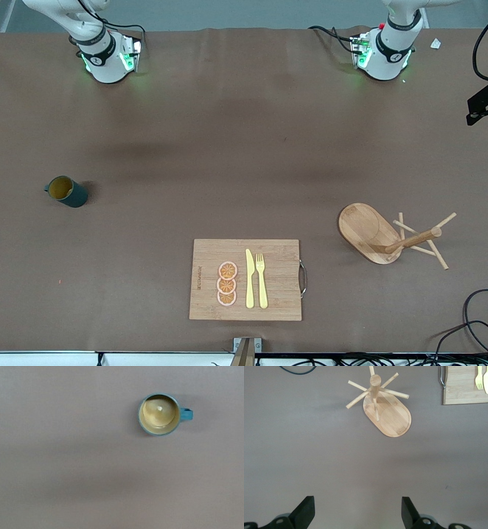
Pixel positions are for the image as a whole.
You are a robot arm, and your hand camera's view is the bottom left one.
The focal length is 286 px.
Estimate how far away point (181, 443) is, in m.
0.651
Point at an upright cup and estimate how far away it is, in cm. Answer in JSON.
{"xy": [160, 414], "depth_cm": 63.7}
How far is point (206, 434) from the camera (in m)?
0.645
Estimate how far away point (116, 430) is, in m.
0.648
